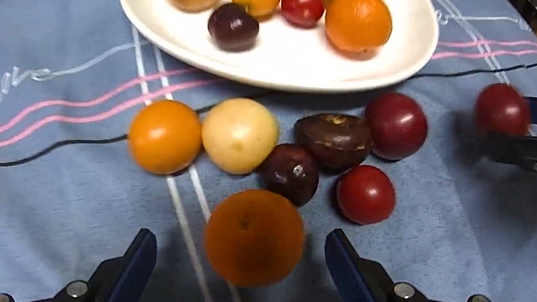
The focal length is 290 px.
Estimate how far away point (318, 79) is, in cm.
17.1
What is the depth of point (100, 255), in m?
0.134
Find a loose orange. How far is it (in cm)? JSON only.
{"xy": [253, 237], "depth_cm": 11.2}
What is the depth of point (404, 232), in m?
0.142
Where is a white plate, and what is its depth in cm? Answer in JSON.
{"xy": [286, 70], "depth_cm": 17.3}
